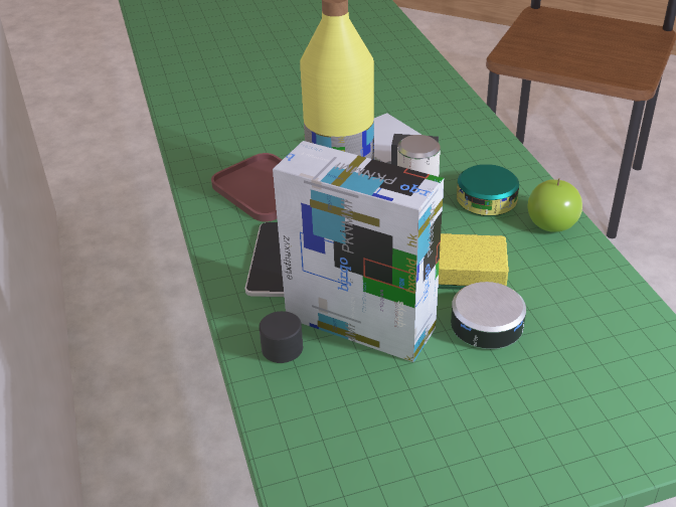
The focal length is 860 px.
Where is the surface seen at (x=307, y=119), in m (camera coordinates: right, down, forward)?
(-0.037, -0.164, 1.059)

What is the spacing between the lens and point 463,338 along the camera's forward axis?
0.979 meters

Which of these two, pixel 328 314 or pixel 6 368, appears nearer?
pixel 328 314

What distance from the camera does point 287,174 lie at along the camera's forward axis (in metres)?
0.890

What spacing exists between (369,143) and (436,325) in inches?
9.64

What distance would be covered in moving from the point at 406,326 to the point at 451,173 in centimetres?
39.0

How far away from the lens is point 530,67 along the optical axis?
86.94 inches

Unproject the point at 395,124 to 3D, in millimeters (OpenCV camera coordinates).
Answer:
(86, -192, 1280)

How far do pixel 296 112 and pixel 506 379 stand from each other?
650 mm

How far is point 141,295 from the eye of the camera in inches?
88.97

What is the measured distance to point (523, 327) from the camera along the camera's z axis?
98.5 cm

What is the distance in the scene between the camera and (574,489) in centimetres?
82.4

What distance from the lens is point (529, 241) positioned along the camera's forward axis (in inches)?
44.39

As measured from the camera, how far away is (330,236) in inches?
35.91

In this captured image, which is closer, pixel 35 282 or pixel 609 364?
pixel 609 364

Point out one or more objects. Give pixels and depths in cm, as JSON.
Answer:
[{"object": "box", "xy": [359, 246], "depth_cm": 90.0}, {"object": "sponge", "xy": [472, 261], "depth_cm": 104.7}, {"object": "can", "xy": [488, 315], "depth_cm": 96.9}]

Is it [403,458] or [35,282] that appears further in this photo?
[35,282]

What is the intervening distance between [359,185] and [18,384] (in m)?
0.734
